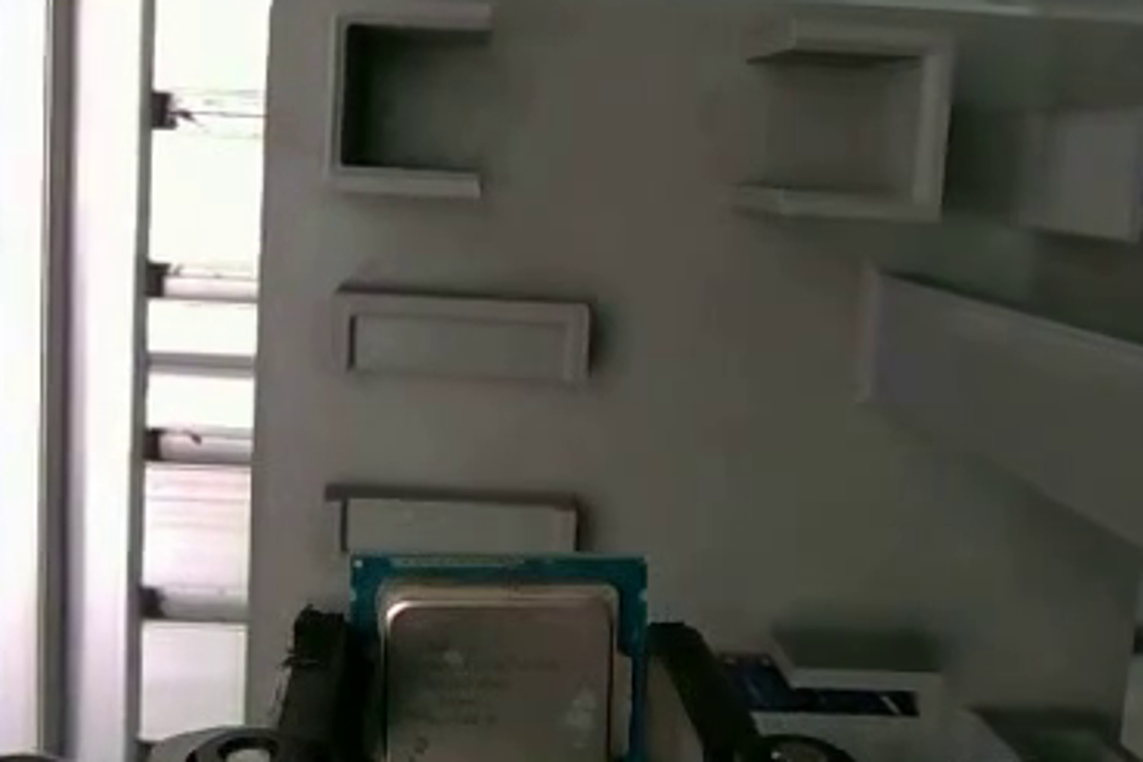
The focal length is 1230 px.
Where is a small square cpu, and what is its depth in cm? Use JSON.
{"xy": [500, 720], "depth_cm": 15.4}
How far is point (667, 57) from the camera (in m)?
0.28
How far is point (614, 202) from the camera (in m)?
0.28
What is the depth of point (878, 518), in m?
0.29
